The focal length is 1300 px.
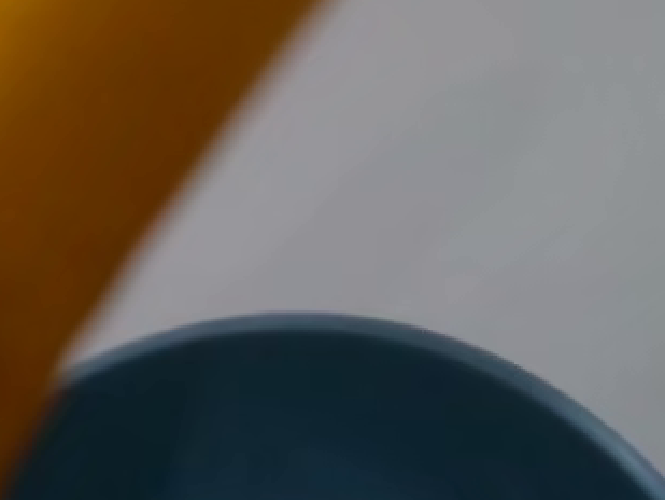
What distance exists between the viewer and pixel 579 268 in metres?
0.388

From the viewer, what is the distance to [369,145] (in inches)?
17.90

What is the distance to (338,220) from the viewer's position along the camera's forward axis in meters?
0.431

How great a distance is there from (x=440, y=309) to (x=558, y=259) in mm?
39

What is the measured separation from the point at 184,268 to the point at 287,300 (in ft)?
0.140

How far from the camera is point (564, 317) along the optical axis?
37.6cm

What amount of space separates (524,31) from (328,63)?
7.6 cm

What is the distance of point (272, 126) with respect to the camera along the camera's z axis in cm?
47.6

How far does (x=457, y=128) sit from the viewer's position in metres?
0.449

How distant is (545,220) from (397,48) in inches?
4.62

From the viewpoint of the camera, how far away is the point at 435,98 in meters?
0.463

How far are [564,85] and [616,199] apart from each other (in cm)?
6.2

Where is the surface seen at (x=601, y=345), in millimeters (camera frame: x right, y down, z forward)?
(76, 27, 366)

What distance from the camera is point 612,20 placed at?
1.533 ft

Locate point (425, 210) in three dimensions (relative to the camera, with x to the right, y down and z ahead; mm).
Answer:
(30, -13, 424)

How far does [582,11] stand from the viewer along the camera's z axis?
18.72 inches

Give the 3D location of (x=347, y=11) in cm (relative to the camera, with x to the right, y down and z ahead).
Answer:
(0.6, -9.5, 51.7)
